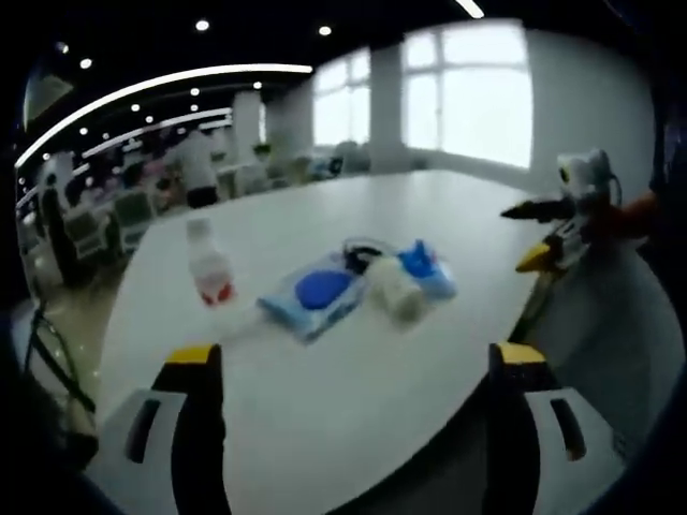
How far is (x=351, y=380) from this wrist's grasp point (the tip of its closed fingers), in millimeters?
153

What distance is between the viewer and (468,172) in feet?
7.491

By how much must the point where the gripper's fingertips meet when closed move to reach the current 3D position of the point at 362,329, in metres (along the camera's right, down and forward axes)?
(0.018, 0.061, 0.190)

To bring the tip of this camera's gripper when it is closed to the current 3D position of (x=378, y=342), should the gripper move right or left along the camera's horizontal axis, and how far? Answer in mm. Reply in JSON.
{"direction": "right", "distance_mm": 39}

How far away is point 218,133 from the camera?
4.640m

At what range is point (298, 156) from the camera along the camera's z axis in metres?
3.252

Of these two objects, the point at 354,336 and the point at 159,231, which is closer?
the point at 354,336

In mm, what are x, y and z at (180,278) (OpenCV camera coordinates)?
(-394, 61, 415)

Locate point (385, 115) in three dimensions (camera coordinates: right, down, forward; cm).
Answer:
(50.3, -202.0, 291.0)

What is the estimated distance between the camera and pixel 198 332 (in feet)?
0.943

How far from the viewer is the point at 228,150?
4.902 meters

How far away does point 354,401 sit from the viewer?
0.213 metres

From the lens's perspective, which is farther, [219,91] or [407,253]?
[219,91]

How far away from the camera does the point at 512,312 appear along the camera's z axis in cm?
31.9

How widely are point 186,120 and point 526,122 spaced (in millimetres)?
6873

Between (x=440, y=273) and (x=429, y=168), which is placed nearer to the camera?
(x=440, y=273)

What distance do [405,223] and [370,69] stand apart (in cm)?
349.4

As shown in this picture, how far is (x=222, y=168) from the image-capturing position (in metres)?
2.715

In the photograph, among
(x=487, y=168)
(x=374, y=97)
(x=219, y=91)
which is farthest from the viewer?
(x=219, y=91)

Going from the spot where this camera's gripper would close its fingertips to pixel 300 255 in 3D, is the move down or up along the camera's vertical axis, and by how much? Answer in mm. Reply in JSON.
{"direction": "up", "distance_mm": 42}

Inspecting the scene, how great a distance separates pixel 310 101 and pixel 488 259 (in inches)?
204.01

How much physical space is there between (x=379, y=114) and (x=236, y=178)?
7.563 feet

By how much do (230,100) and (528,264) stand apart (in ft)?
22.580

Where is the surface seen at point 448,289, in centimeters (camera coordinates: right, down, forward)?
(17.1, 6.6, 37.6)

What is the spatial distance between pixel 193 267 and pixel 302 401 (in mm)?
204

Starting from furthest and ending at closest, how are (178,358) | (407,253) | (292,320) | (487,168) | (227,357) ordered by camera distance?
(487,168), (407,253), (292,320), (227,357), (178,358)

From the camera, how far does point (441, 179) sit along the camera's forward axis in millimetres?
1513
